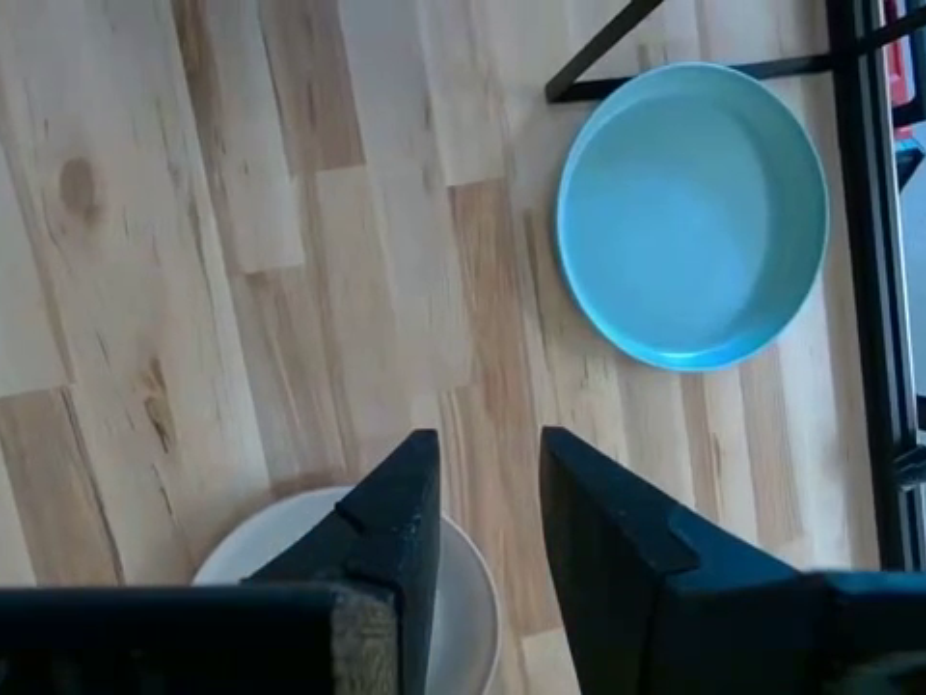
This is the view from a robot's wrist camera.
| jaw tip to the blue plate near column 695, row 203 distance | 35 cm |
